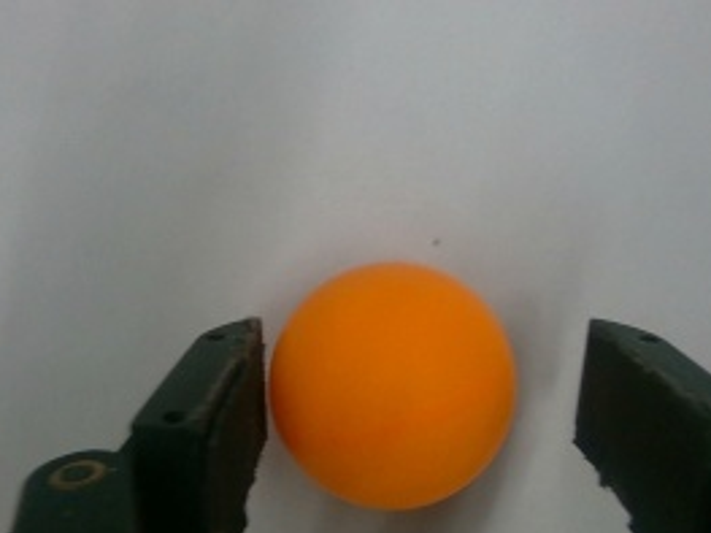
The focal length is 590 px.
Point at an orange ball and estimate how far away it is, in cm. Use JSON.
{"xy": [390, 369], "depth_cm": 8.8}
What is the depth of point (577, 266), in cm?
12.3
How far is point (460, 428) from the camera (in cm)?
9.0
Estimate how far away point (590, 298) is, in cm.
12.3
